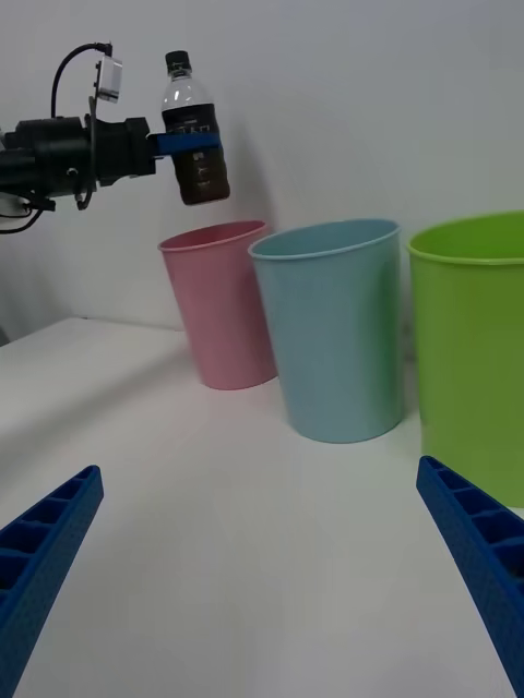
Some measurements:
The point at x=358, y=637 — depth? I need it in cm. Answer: 28.8 cm, roughly.
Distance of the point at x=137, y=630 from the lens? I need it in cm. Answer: Approximately 31.5 cm.
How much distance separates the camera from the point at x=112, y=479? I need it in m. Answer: The point at x=112, y=479 sits about 0.471 m away.
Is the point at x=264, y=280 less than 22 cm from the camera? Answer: no
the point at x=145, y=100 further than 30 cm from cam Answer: yes
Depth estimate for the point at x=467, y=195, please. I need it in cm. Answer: About 45.7 cm.
